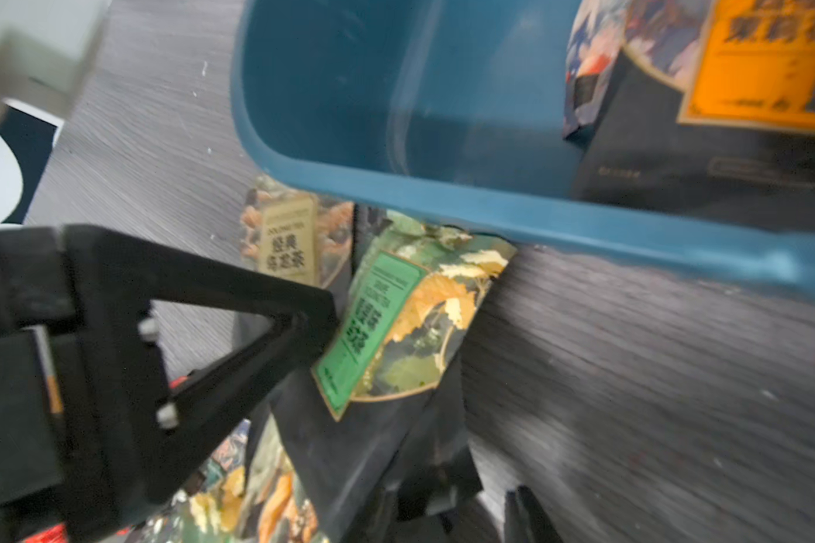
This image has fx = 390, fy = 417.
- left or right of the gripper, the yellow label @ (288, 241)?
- left
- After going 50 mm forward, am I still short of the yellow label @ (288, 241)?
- yes
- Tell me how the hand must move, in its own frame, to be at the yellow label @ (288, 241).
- 74 mm to the left, 27 mm up, 93 mm forward
